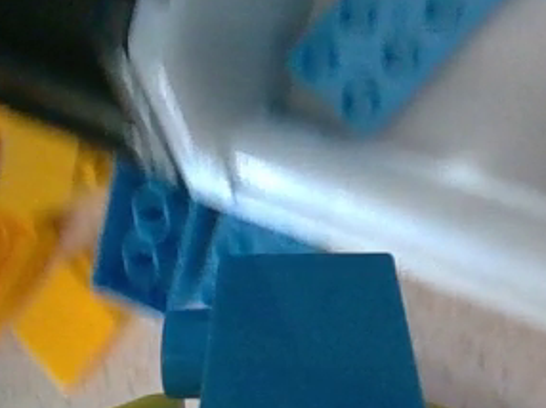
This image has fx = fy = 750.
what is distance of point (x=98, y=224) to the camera Approximately 26.9 centimeters.
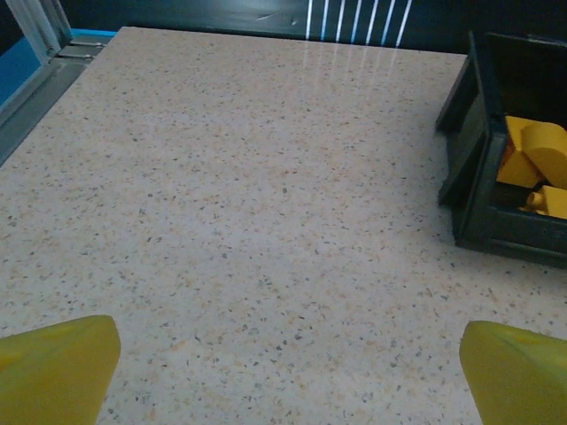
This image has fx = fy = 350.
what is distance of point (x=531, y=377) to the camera Approximately 6.7 centimeters.
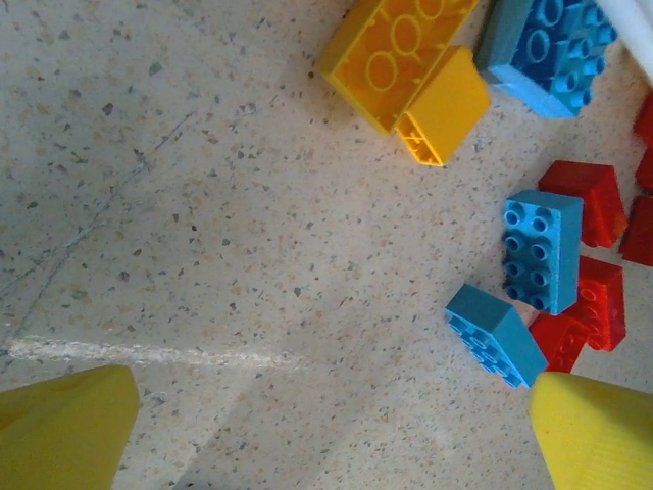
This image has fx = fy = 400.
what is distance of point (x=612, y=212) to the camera Approximately 21.8 centimeters.
